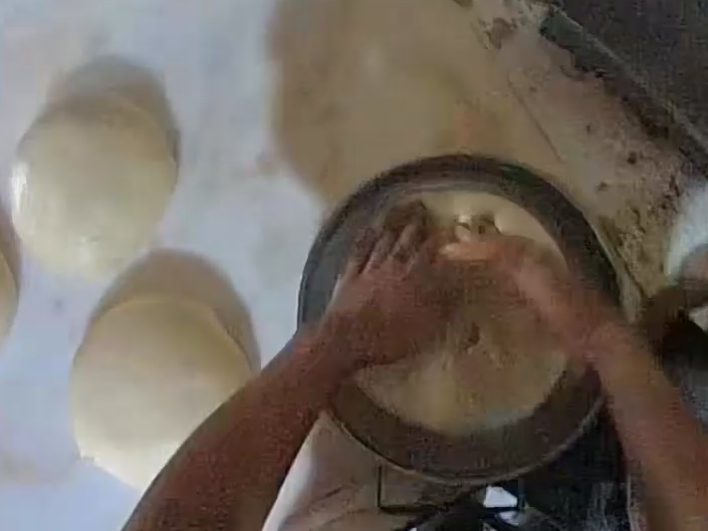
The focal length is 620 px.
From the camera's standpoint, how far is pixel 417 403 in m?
0.582

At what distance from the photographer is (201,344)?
550 mm

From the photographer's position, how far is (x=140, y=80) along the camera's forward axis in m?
0.650

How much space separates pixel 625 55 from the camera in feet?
2.128

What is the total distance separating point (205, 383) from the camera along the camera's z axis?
548 mm

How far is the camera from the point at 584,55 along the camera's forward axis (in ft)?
2.157

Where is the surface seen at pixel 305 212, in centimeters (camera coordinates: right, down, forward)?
(-4.9, -5.3, 61.7)

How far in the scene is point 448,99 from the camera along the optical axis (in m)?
0.650

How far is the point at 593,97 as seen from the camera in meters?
0.652

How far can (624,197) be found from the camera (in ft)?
2.104

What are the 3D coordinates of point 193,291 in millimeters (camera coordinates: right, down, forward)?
(-149, 24, 561)

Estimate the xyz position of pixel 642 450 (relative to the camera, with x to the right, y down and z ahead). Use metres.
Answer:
(0.209, 0.139, 0.407)
